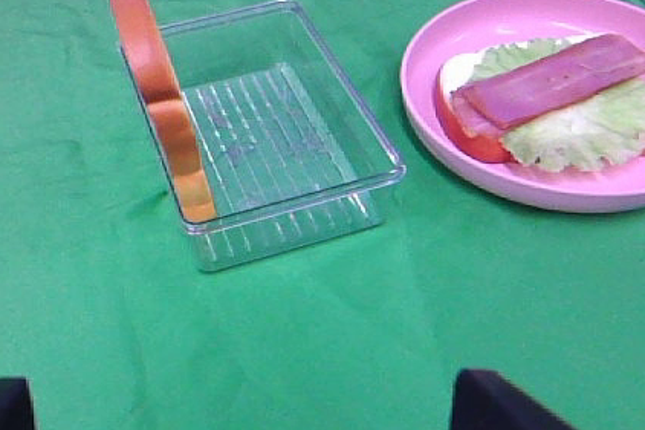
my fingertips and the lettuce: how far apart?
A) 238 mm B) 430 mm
B
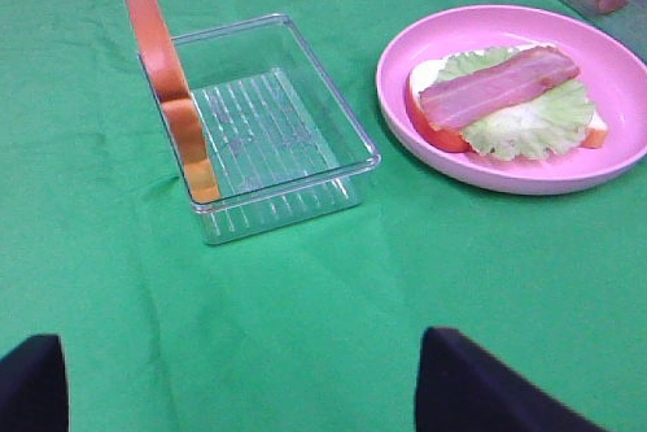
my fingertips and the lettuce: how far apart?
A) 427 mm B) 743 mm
A
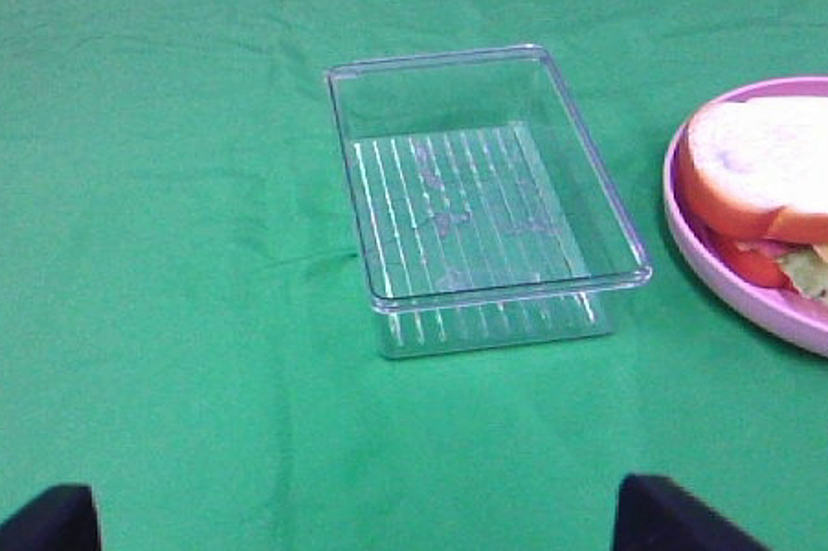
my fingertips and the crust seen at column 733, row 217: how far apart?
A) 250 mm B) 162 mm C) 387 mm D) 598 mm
C
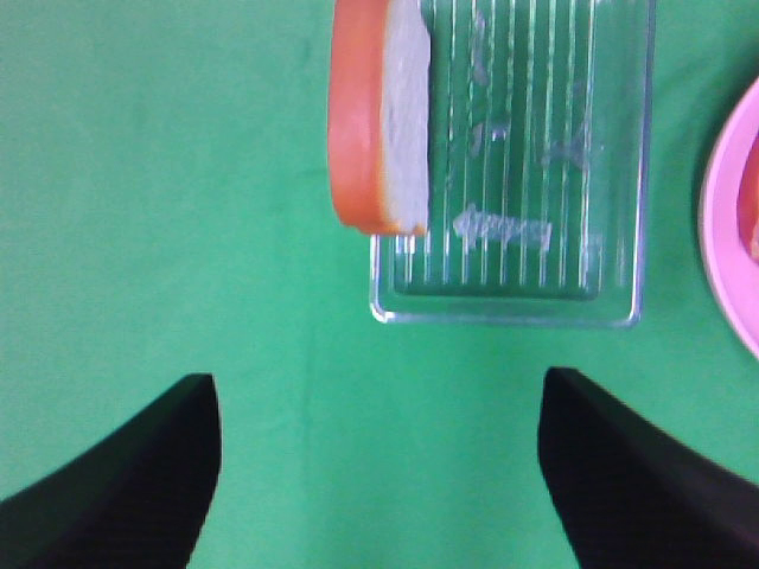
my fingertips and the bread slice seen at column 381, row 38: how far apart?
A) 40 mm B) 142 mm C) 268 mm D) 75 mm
B
